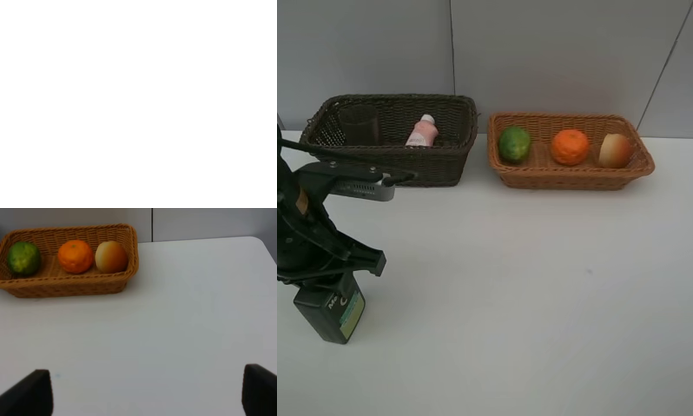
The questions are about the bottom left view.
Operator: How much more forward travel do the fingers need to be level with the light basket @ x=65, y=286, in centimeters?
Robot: About 38.6 centimeters along the axis.
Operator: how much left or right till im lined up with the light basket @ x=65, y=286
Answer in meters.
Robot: I'd say 0.142 meters to the left.
